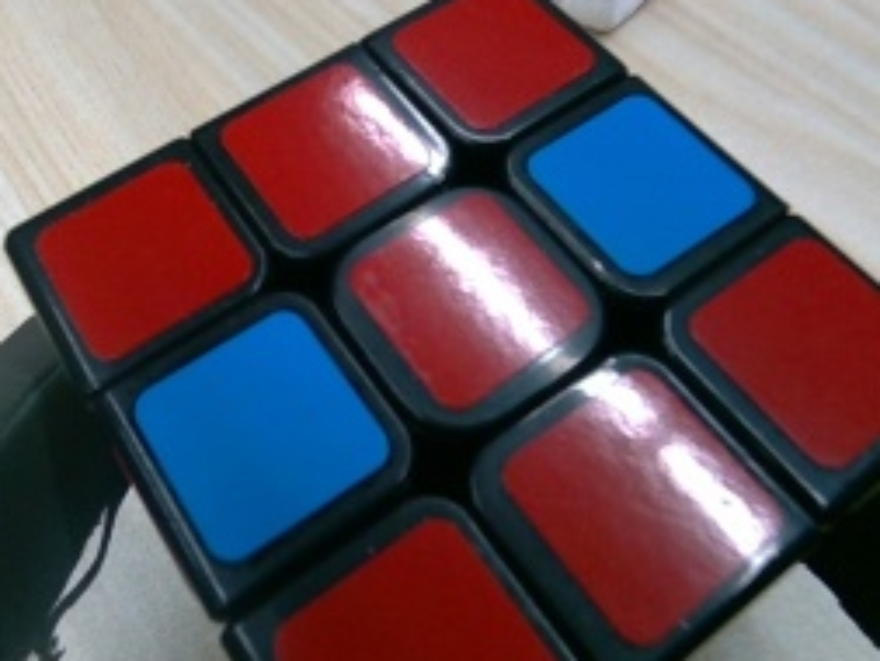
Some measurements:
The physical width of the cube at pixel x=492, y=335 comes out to 18 mm.
